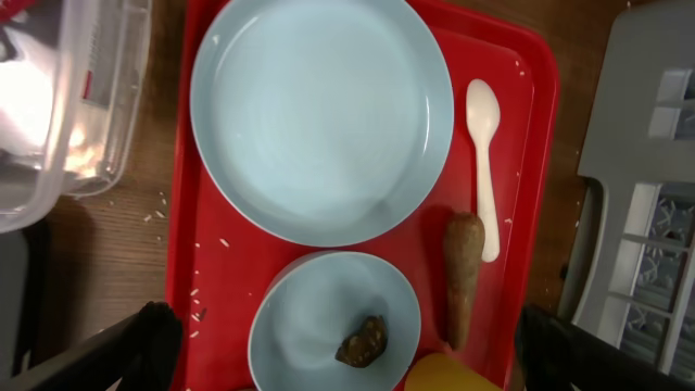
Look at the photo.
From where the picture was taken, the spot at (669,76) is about 29 centimetres away.
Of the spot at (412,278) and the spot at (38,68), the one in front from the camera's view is the spot at (38,68).
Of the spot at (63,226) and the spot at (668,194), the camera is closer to the spot at (63,226).
